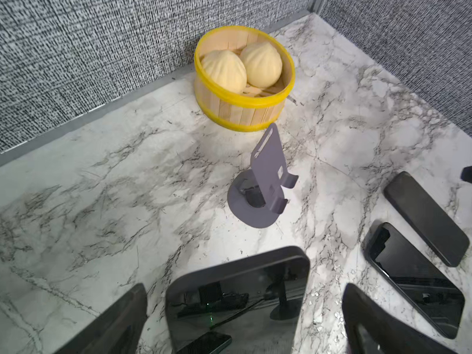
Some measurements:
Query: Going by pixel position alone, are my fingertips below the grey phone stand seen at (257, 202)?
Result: yep
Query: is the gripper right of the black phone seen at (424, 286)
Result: nope
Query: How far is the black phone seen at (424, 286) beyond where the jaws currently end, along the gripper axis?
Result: roughly 12.2 cm
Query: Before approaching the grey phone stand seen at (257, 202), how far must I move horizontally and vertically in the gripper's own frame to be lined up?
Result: right by 2.4 cm, then down by 6.5 cm
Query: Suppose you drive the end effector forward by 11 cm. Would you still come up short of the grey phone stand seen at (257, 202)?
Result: yep
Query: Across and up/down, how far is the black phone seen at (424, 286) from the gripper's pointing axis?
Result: right by 25.7 cm, then down by 16.2 cm
